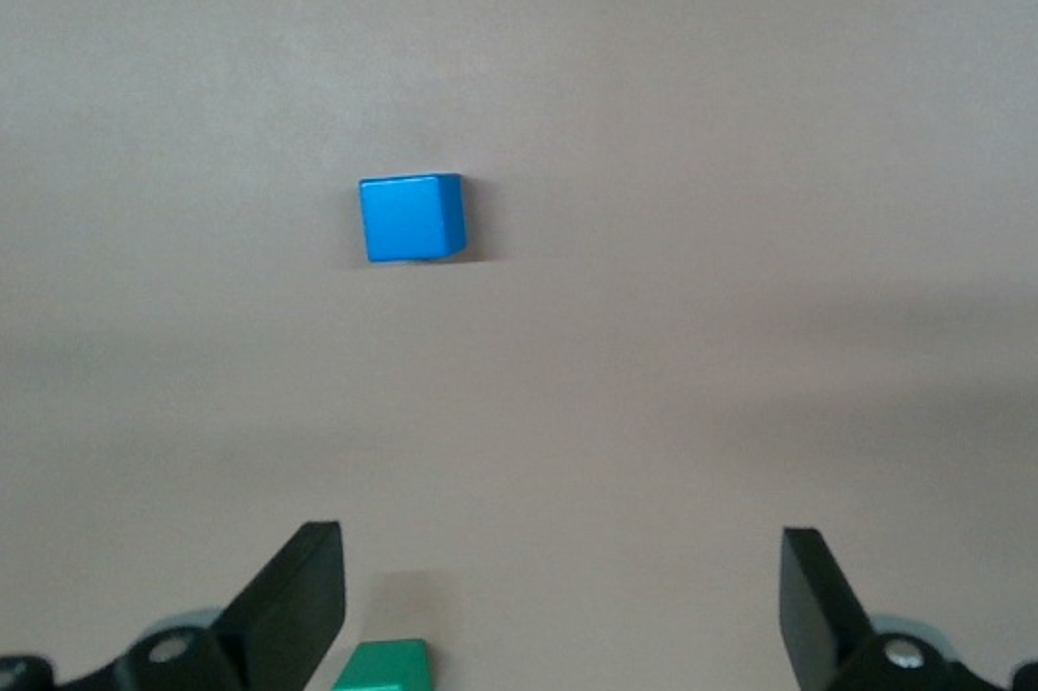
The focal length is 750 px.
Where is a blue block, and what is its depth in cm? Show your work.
Location: (411, 212)
Edges: (365, 222), (463, 213)
Span in the image = √((463 − 365)² + (222 − 213)²) = 98 px
Real span ≈ 5.9 cm
Depth = focal length × real span / span in the image = 750 × 5.9 / 98 = 45.2 cm
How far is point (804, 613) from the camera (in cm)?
12.8
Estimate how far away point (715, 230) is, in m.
0.487
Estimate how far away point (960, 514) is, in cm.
51.2
